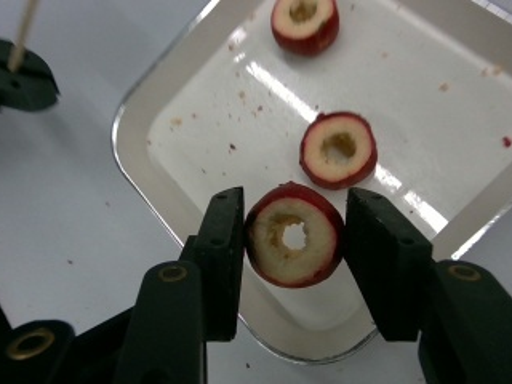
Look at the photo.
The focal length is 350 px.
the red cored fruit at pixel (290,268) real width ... 2.7 centimetres
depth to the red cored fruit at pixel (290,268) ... 9.2 centimetres
